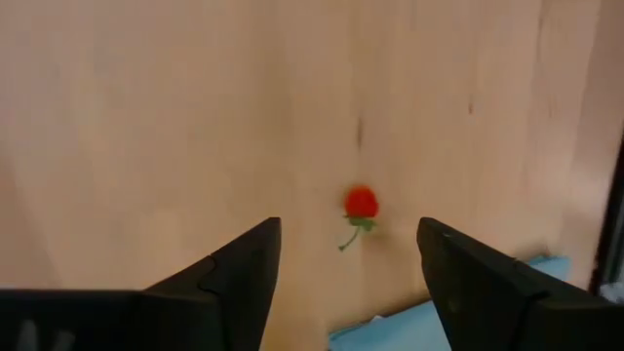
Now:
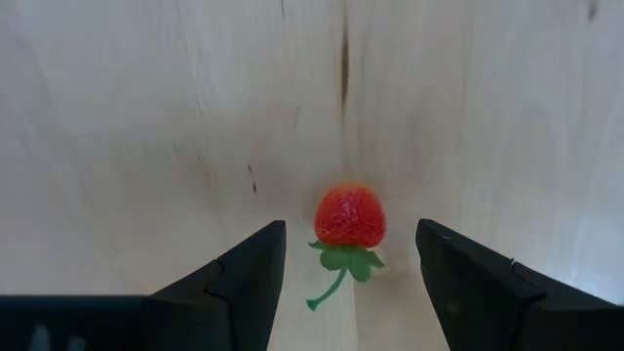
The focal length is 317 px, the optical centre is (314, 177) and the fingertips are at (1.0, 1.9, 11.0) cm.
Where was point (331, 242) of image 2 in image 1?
[353, 211]
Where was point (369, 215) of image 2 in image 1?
[371, 202]
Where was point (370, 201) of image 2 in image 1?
[371, 195]
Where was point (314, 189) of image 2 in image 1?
[342, 186]
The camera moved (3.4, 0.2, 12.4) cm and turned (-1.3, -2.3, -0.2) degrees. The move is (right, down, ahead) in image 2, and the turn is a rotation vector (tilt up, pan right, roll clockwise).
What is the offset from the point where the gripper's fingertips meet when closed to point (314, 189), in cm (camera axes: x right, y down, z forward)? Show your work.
Same point in image 1: (342, 186)
Lens distortion: small
Corrected for the turn = (342, 186) rotated by (1.3, 2.3, 0.2) degrees = (355, 179)
Shift in x = 355 - 314 = 41 px
Pixels from centre = 355 - 314 = 41 px
Depth = (focal length * move right - pixels from centre * move ahead) / shift = (317 * 3.4 - 41 * 12.4) / 41 = (1077.8 - 508.4) / 41 = 569.4 / 41 = 13.9 cm
Right of the camera = (x - centre x) * depth / focal length = (314 - 314) * 13.9 / 317 = 0.0 cm
Down from the camera = (y - centre y) * depth / focal length = (189 - 177) * 13.9 / 317 = 0.5 cm
Offset = (right, down, depth) - fingertips = (0.0, 0.5, 13.9) - (1.0, 1.9, 11.0) = (-1.0, -1.4, 2.9) cm
If I closed now, would that point be between the fingertips? no
